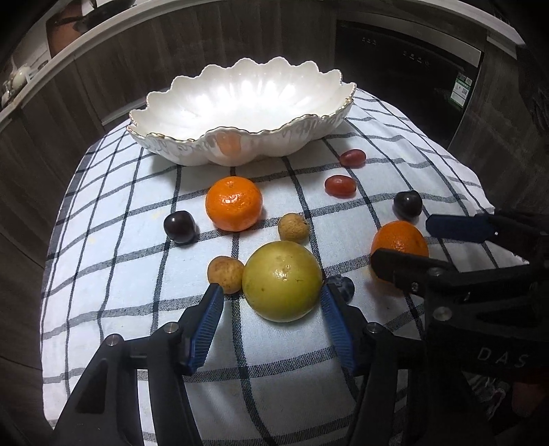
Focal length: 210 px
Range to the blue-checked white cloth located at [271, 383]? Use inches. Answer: 4.2 inches or so.
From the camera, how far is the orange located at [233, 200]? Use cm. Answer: I'd say 14.6 centimeters.
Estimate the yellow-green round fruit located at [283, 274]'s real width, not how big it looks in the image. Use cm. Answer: About 4.2 centimeters.
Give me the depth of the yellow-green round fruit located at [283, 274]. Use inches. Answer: Somewhere near 4.1 inches.
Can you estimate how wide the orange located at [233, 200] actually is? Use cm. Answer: Maybe 4.2 centimeters.
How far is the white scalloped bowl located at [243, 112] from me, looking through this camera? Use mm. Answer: Roughly 273 millimeters from the viewpoint.
